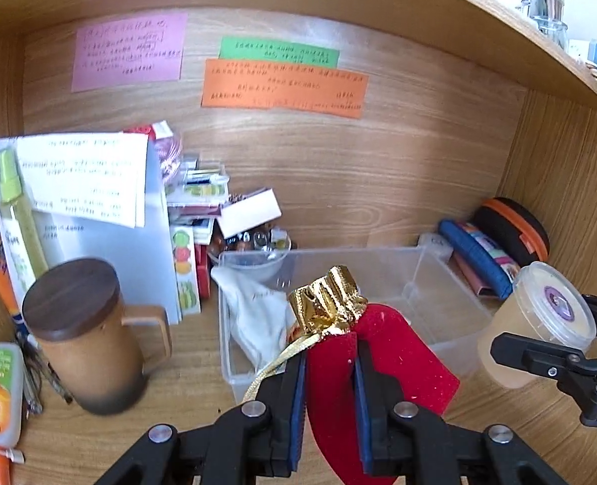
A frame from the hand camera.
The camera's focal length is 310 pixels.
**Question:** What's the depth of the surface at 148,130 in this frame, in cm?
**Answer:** ~28.8 centimeters

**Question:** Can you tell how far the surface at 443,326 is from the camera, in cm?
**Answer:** ~33.2 centimeters

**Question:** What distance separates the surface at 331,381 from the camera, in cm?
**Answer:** ~10.1 centimeters

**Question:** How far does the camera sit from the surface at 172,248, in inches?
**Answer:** ~11.7 inches

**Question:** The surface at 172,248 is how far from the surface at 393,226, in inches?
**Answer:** ~13.9 inches

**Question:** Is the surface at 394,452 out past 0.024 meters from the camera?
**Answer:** yep

